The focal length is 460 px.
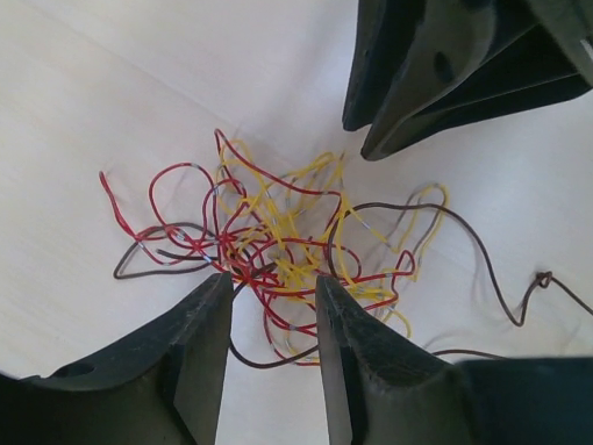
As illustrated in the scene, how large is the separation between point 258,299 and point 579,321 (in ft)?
0.53

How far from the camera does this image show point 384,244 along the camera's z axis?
0.747 feet

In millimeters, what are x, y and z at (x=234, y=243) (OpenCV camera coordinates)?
(-31, 11, 228)

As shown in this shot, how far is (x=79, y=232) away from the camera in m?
0.23

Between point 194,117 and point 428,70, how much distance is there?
0.14 m

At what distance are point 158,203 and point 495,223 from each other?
170 mm

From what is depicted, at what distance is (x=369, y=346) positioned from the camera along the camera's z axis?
8.5cm

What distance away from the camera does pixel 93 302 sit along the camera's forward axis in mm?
230

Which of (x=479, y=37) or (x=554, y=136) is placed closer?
(x=479, y=37)

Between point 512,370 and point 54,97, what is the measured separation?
256 mm

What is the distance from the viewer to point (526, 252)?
0.23 m

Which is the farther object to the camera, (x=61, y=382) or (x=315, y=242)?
(x=315, y=242)

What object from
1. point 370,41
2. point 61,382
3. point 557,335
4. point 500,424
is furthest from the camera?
point 557,335

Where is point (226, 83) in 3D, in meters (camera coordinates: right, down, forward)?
(-0.036, -0.071, 0.232)

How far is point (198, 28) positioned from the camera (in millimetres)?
233

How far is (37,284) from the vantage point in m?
0.23

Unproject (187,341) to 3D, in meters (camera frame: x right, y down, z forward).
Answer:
(-0.022, 0.024, 0.092)

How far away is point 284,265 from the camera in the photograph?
22.7cm

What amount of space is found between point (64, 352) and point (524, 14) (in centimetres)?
24.2

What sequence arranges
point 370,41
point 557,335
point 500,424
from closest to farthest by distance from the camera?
1. point 500,424
2. point 370,41
3. point 557,335

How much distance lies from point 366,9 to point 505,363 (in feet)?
0.41

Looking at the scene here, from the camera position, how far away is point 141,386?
2.55 inches
